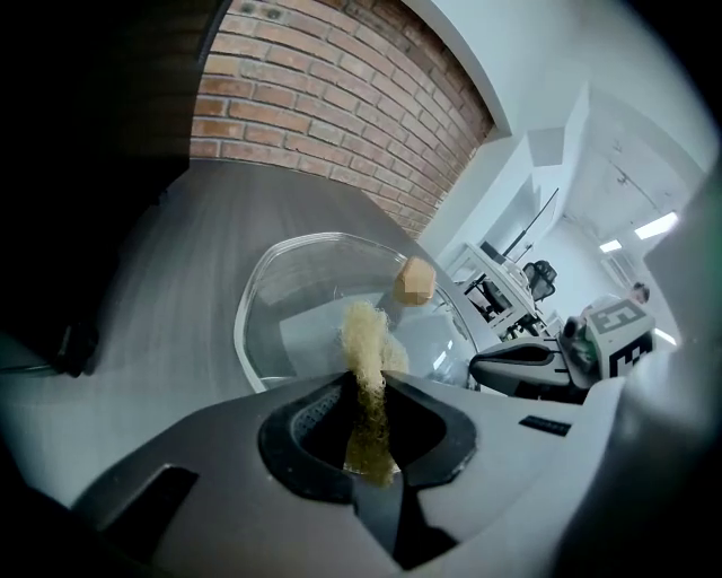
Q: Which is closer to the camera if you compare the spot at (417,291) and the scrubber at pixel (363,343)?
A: The scrubber at pixel (363,343).
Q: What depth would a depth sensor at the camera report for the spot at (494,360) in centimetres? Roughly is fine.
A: 15 cm.
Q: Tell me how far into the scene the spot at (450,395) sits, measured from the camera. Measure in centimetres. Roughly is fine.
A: 6 cm.
